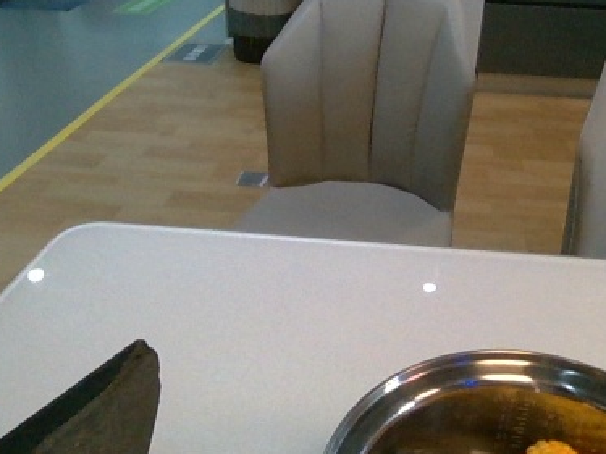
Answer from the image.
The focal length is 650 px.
Query: Quick check: how far is the spot at pixel <319, 78> from the spot at pixel <475, 319> (metres)? Return JSON.
Result: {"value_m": 0.953}
Query: Would the spot at pixel <420, 134> be farther from the viewpoint than the spot at pixel <475, 319>? Return JSON.
Result: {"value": true}
Query: Give the depth of the spot at pixel <243, 333> relative to the camera. (in metres) Return JSON.
Result: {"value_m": 0.663}
Query: How far away does the spot at pixel <164, 267> sit from the point where this was shot (metres)? Return JSON.
Result: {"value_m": 0.769}
